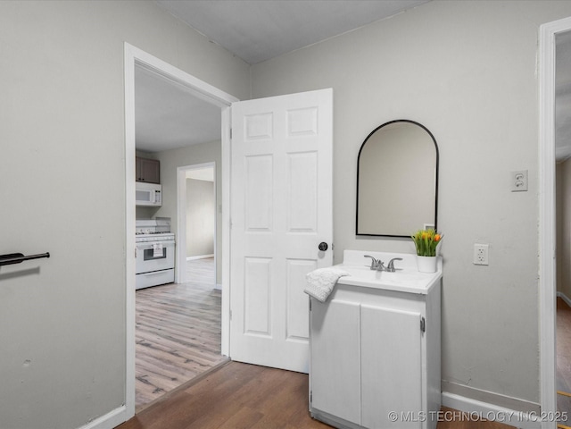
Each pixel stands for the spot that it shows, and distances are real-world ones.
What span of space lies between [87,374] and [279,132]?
1945 millimetres

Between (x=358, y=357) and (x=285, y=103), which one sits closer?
(x=358, y=357)

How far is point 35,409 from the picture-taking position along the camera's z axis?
1.46 meters

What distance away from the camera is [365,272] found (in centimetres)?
200

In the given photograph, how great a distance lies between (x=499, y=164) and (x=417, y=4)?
1.17m

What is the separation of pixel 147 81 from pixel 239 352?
2.75 meters

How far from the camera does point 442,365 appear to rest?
2010mm

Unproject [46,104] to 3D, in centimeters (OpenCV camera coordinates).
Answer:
(-114, -53, 151)

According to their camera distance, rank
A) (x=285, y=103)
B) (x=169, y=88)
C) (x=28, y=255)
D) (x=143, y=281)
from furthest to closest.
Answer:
(x=143, y=281) > (x=169, y=88) > (x=285, y=103) > (x=28, y=255)

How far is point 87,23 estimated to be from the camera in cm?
166

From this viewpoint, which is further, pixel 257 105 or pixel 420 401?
pixel 257 105

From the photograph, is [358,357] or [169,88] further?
[169,88]

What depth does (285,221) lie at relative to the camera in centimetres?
243

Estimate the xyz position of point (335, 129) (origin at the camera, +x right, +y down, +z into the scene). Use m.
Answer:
(0.38, -0.65, 2.42)

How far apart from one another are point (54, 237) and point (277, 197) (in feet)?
4.66

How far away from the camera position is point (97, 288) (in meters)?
1.71

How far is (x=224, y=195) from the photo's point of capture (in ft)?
8.86

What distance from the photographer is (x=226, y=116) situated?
8.79 ft

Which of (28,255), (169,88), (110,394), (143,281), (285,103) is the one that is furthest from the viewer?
(143,281)

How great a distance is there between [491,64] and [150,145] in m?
5.32

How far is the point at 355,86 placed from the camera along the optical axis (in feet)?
7.65

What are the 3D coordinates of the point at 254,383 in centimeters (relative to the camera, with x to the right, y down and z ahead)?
(-22, 120, 224)

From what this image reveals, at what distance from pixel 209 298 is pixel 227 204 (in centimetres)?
251
